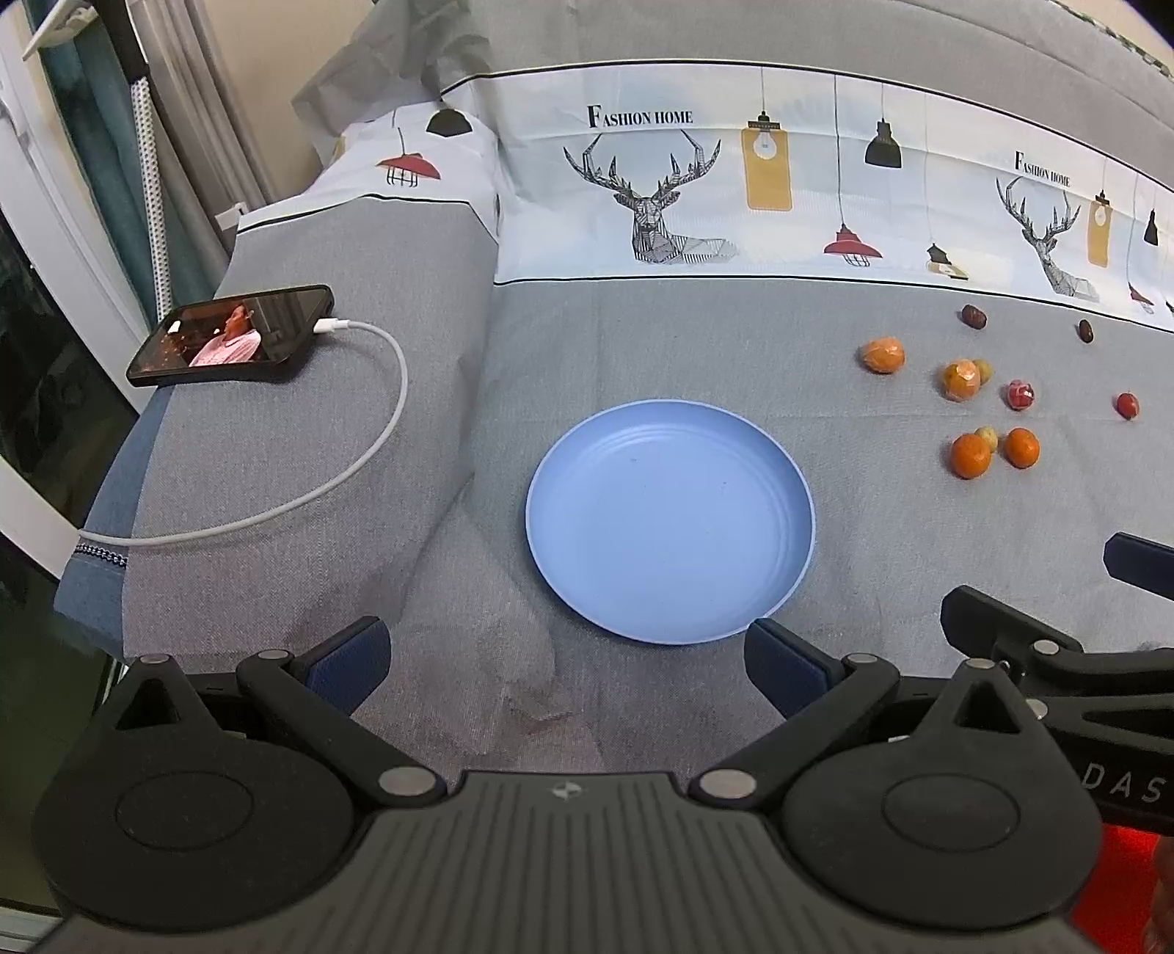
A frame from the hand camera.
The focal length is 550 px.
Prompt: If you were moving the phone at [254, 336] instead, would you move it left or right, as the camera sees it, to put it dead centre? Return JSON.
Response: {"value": "right"}

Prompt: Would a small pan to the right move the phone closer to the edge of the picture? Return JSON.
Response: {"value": "yes"}

